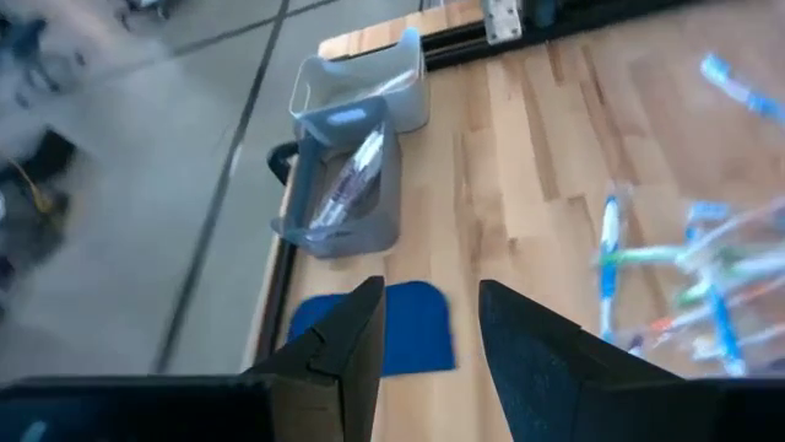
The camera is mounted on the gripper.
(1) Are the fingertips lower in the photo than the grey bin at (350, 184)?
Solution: Yes.
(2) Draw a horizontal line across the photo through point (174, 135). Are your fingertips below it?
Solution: Yes.
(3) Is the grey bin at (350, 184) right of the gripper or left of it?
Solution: Left.
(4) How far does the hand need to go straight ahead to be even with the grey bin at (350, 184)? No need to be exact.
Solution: About 0.41 meters.
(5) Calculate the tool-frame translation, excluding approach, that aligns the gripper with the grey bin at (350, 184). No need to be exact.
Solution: Left: 0.07 meters, down: 0.07 meters.
